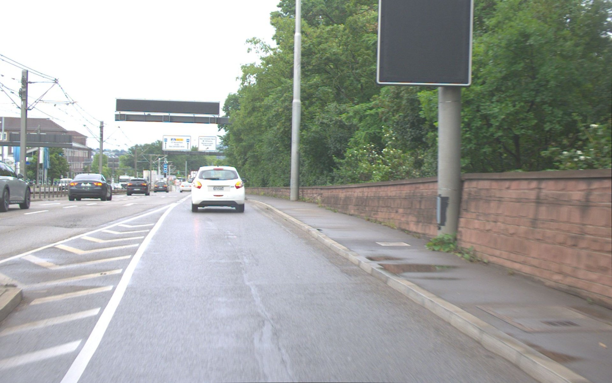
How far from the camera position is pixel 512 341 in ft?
29.0

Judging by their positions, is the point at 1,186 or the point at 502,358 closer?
the point at 502,358

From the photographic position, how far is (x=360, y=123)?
44.3 metres

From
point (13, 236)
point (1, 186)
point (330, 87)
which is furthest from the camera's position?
point (330, 87)

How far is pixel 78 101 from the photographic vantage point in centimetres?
6953

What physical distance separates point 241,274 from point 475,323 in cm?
561

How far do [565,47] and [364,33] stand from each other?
101 feet

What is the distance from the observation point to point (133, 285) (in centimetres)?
1370

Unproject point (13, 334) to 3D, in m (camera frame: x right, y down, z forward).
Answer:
(-2.63, 1.32, 9.89)

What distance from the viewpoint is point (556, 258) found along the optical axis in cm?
1272

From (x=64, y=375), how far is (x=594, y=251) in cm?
589

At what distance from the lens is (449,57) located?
17.3 metres

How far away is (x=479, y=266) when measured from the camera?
50.4ft

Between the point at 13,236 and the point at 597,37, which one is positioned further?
the point at 597,37

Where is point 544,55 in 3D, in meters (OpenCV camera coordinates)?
(5.29, -2.89, 24.03)

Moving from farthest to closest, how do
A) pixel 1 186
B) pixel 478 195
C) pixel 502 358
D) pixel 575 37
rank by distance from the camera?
pixel 1 186 > pixel 575 37 > pixel 478 195 > pixel 502 358

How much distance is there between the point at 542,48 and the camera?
2365 centimetres

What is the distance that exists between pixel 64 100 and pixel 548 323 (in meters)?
62.4

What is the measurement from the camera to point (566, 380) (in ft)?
23.7

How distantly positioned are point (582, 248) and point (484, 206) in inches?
181

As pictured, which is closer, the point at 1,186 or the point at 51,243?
the point at 51,243

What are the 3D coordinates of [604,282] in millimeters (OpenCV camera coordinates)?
(3018, 948, 10965)

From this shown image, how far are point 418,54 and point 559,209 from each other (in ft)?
17.2
